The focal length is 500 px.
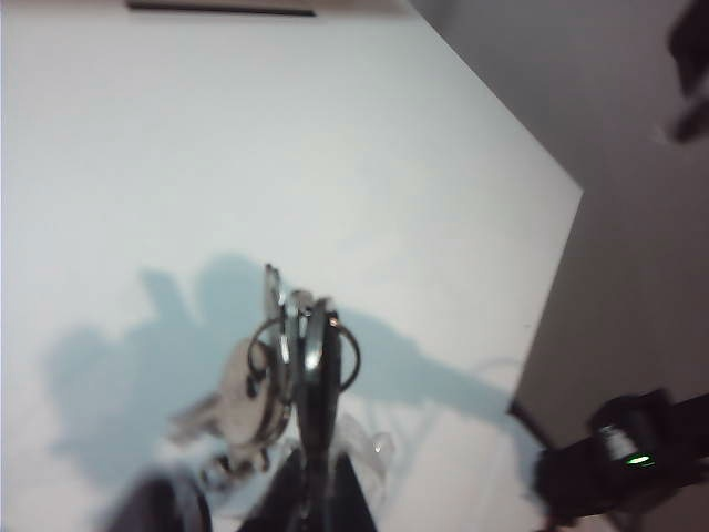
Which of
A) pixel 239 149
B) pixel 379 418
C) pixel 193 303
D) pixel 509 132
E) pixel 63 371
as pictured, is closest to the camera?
pixel 63 371

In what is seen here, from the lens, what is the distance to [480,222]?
29.47 inches

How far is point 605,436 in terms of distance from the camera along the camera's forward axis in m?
0.426

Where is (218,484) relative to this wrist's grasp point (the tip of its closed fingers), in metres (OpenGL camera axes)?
(-0.075, -0.089, -0.199)

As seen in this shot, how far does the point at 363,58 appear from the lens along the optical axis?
2.712 feet

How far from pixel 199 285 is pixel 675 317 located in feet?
4.370

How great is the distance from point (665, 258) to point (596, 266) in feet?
0.516

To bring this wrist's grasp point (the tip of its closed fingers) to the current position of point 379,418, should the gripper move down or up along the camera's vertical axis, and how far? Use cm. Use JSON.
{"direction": "down", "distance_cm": 8.4}

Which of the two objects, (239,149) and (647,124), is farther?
(647,124)

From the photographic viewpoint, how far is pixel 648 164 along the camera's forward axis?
3.874 ft

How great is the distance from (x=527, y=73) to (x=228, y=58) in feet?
2.943

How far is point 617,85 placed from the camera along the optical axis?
114.4 centimetres

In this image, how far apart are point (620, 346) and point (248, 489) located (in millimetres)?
1362

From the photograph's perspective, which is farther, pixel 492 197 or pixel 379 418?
pixel 492 197

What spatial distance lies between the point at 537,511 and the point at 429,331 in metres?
0.190

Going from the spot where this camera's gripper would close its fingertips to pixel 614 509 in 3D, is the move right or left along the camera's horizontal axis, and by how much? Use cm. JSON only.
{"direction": "right", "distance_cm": 21.9}

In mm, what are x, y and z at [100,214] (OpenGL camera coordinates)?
(-181, 36, -347)

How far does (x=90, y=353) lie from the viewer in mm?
290

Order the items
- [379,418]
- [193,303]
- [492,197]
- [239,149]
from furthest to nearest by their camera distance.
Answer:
1. [492,197]
2. [239,149]
3. [379,418]
4. [193,303]

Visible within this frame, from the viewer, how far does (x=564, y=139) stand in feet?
4.085

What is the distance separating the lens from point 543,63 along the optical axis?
1.206 m

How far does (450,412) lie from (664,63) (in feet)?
3.325

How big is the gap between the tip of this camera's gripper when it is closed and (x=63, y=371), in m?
0.238

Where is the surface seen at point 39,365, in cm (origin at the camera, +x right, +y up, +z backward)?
(-17.3, -5.2, -26.9)

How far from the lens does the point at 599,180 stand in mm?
1244

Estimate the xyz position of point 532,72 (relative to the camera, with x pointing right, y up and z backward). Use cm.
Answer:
(40.8, 47.2, -122.5)

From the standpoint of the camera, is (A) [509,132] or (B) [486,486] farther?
(A) [509,132]
